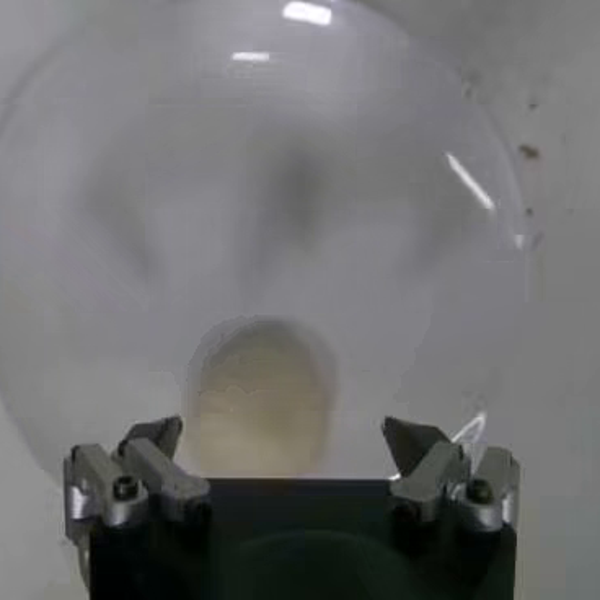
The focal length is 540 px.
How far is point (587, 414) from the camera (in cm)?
35.6
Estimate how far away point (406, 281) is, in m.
0.328
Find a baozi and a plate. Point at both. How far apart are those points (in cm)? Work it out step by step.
Baozi: at (256, 395), depth ≈ 31.3 cm
Plate: at (253, 245), depth ≈ 31.4 cm
Offset across the image ≈ 8.8 cm
Depth offset = 31.4 - 31.3 = 0.1 cm
Straight-line distance = sqrt(offset across the image^2 + depth offset^2) = sqrt(8.8^2 + 0.1^2) = 8.8 cm
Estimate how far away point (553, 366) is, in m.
0.349
